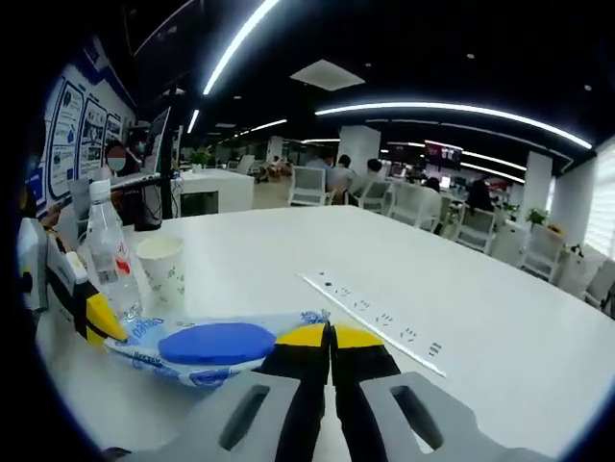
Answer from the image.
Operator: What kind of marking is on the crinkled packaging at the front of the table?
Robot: Blue printing on white
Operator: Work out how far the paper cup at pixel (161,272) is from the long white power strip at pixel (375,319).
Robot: 298 millimetres
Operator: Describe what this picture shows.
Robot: A gripper reaches over a white table holding a bottle, a cup and a blue oval item on a wrapper, with people sitting in an open office behind.
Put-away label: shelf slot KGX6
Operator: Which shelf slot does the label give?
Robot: The label gives shelf slot KGX6.
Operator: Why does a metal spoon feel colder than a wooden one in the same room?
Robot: Metal conducts heat away from your hand faster than wood does.
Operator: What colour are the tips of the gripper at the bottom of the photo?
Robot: Yellow
